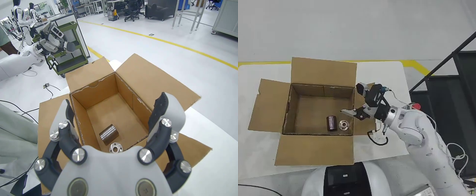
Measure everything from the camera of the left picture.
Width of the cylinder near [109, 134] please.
7.1 cm
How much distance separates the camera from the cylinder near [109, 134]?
36.0 cm
